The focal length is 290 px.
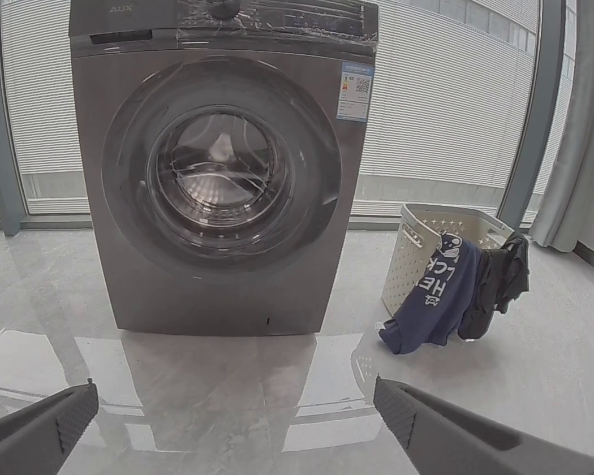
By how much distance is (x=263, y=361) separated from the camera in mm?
751

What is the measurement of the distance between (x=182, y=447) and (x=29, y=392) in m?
0.419

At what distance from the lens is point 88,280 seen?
0.894 metres

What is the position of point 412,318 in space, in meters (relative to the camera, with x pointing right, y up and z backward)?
(0.327, -0.223, -0.810)

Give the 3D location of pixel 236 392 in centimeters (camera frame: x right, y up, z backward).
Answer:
(-13.3, -37.6, -65.3)

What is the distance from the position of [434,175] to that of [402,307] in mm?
1103

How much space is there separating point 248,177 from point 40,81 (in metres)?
1.201

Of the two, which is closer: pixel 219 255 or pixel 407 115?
pixel 219 255

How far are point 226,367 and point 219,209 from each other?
41.1cm

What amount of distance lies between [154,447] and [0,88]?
158.4cm

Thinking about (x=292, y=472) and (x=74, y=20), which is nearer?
(x=74, y=20)

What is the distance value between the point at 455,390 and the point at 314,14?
0.955 m

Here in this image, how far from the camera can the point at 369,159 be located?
1513 mm

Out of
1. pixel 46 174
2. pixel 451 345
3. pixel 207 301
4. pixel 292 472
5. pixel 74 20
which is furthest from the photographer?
pixel 46 174

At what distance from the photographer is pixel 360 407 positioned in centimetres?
67.1

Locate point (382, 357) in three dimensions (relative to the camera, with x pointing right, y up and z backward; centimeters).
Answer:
(25.6, -34.2, -82.8)

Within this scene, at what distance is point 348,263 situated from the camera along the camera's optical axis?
49.99 inches

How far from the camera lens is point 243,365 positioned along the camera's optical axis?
731mm

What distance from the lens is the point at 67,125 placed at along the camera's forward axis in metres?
1.024

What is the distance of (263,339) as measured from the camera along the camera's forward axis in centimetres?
82.1

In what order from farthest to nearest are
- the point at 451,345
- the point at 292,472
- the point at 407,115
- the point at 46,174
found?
the point at 407,115
the point at 46,174
the point at 451,345
the point at 292,472

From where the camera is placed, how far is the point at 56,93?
0.945 m

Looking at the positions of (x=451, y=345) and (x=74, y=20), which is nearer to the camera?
(x=74, y=20)
